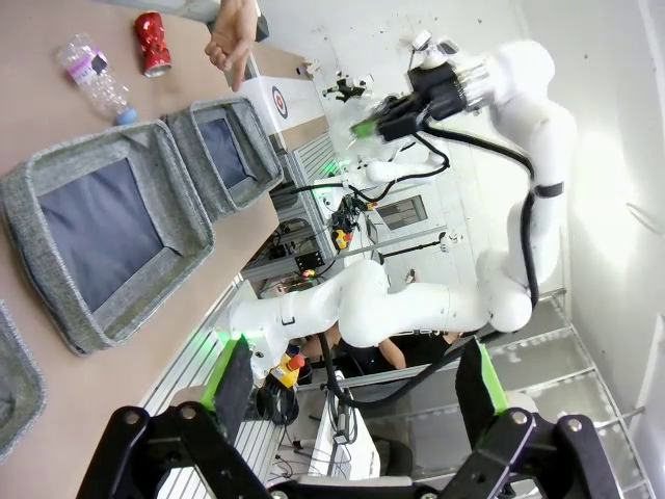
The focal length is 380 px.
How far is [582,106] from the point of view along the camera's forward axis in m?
2.369

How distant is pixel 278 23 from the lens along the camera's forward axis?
280.3 centimetres

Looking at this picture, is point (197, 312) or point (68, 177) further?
point (197, 312)

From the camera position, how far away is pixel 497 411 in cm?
9.8

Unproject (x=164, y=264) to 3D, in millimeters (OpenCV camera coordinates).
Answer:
(-267, 15, 544)

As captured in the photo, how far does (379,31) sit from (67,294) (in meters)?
3.211

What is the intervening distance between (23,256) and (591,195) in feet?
11.225

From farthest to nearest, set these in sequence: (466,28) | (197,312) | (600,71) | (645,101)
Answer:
1. (466,28)
2. (600,71)
3. (645,101)
4. (197,312)

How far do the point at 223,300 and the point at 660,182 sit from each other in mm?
2502

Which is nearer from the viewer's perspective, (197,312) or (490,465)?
(490,465)

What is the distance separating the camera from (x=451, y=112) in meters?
0.530

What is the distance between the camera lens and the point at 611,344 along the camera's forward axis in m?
2.658

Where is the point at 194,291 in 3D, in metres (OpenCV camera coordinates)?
(-0.243, 0.063, 0.613)

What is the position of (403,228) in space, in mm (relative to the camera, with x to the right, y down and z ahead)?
(585, -232, 3285)

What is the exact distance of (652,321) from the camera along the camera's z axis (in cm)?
202.5

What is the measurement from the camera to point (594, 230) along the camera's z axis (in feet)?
8.886

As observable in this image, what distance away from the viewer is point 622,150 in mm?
2025

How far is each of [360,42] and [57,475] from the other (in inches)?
131.22

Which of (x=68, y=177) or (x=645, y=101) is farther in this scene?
(x=645, y=101)

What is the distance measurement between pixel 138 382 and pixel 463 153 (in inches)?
121.97

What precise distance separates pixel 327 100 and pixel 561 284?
2.927m

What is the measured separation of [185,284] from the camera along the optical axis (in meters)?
0.596

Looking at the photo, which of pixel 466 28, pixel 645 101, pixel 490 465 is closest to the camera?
pixel 490 465
